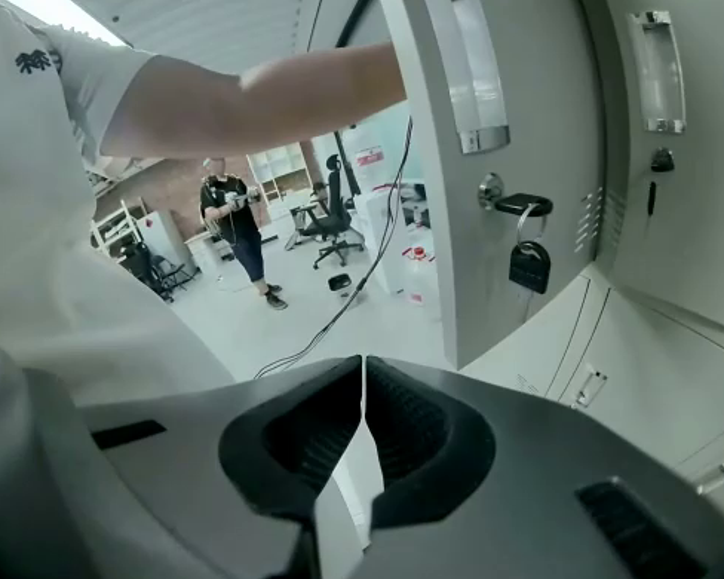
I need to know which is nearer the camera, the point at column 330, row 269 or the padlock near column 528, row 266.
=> padlock near column 528, row 266
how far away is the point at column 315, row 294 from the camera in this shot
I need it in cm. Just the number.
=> 225.9
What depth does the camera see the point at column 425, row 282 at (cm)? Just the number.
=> 137.1
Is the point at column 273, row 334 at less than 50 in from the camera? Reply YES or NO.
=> NO
